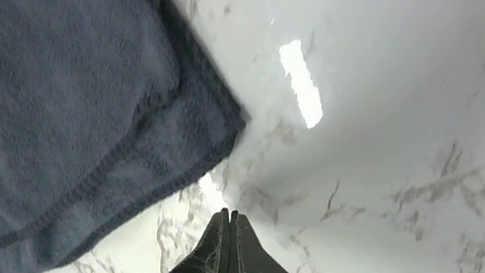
[request] Where does the cloth seen at <57, 97> sit, left or right, with respect to the gripper?
[reply] left
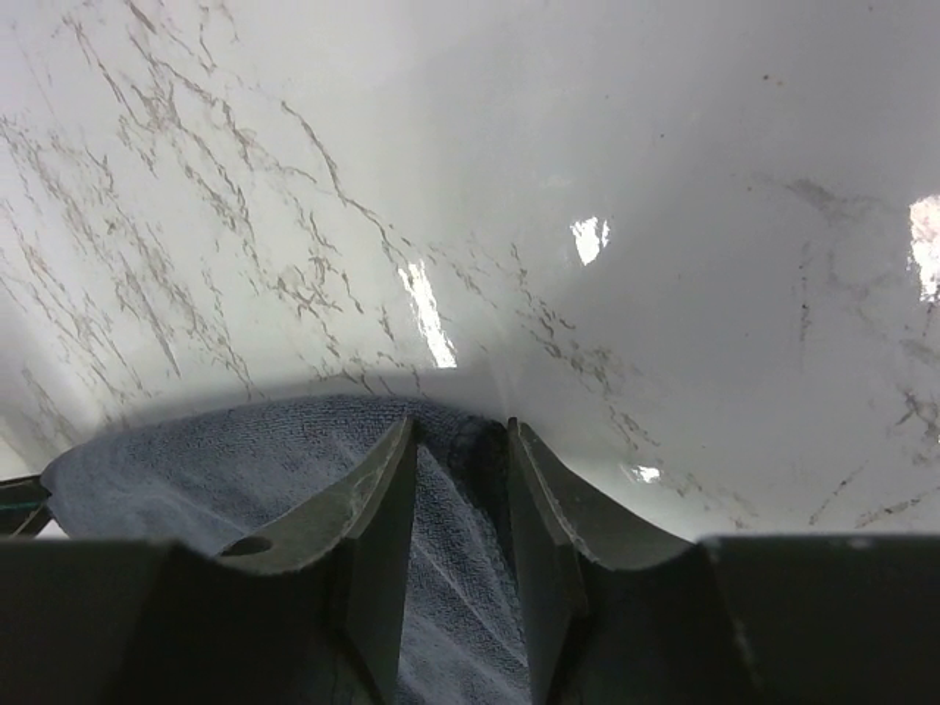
[request] Where does the cloth seen at <200, 481> sit, left or right, with respect to the gripper?
[reply] left
